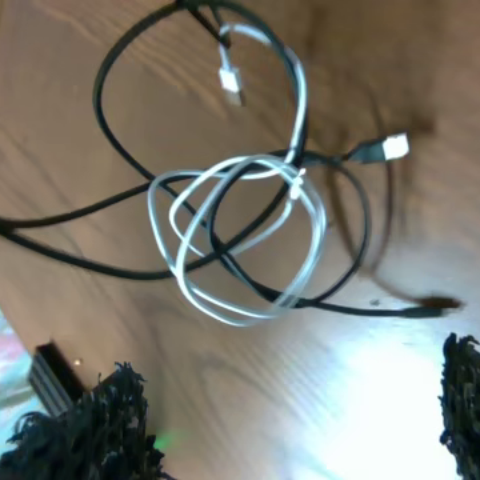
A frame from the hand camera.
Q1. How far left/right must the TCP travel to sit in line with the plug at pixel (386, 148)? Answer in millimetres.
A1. right: 67

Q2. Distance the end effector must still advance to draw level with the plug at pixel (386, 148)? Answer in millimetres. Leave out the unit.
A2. 205

